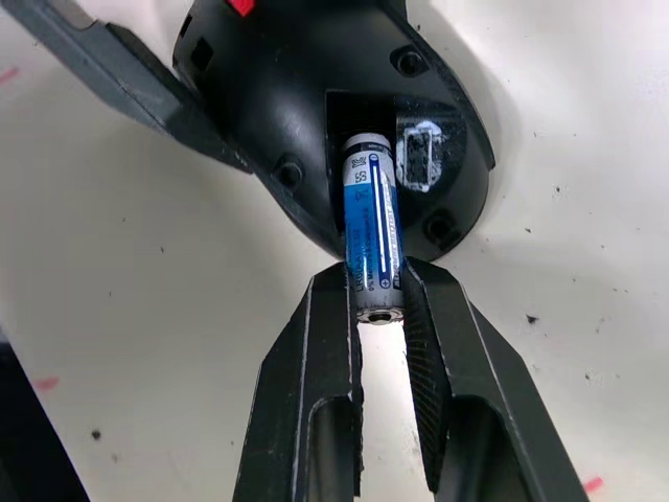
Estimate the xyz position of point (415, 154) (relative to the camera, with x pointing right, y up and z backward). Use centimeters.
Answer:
(2.2, 2.5, -11.1)

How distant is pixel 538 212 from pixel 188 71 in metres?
0.122

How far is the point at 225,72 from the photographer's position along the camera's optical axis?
4.90 inches

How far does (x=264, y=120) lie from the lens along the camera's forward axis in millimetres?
118

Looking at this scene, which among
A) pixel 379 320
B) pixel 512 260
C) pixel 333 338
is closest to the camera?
pixel 333 338

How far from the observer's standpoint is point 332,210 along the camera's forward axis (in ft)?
0.365

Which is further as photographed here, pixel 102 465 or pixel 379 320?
pixel 102 465

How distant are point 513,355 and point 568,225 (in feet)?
0.258

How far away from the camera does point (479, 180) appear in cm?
11.7

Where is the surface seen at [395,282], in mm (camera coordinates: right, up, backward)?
(13, -8, -91)

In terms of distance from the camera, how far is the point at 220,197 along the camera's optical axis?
0.468 ft

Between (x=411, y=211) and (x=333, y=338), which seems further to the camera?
(x=411, y=211)

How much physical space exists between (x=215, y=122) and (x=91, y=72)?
0.037 metres

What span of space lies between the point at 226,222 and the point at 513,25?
0.117 meters

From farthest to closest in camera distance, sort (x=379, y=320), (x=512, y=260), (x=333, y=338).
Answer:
1. (x=512, y=260)
2. (x=379, y=320)
3. (x=333, y=338)

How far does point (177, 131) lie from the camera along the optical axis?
109 millimetres

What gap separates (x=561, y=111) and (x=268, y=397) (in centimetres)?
12.7

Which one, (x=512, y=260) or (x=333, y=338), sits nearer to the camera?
(x=333, y=338)

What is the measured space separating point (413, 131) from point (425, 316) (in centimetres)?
5.8

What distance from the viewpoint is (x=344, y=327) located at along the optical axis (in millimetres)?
70

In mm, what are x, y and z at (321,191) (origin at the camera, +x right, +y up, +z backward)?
(-4, 14, -112)

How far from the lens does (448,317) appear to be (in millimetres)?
70

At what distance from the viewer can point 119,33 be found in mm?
95
